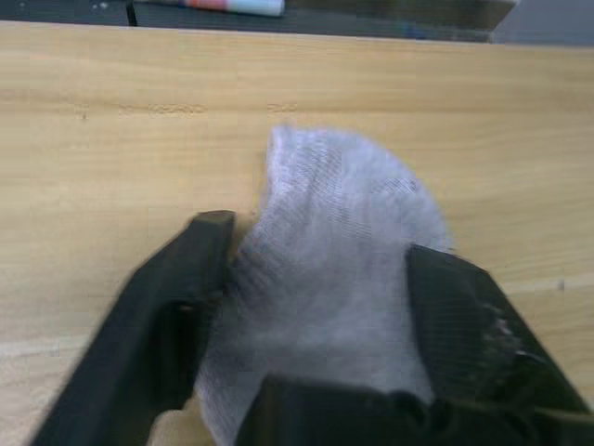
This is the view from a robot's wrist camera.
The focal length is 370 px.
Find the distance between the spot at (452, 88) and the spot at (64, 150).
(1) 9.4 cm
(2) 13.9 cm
(2)

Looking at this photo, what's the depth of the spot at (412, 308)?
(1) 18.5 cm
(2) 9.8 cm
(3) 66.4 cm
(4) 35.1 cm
(2)

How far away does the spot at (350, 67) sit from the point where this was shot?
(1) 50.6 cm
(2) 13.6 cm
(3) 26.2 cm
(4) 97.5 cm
(2)

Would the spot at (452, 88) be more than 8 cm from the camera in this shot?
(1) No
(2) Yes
(2)

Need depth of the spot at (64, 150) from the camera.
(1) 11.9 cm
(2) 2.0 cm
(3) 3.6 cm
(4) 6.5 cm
(1)

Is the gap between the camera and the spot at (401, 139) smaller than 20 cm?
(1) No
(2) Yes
(2)

